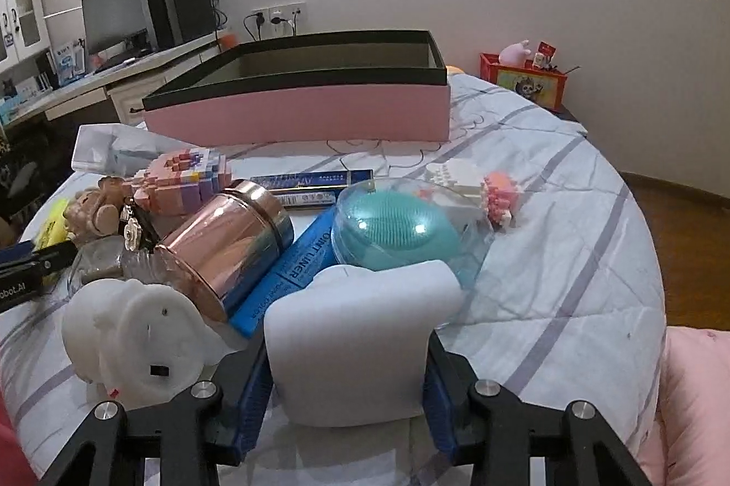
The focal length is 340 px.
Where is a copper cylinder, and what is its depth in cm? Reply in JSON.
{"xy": [225, 248], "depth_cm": 13.4}
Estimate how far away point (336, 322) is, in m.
0.092
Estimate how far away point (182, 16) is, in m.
1.005
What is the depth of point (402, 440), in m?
0.096
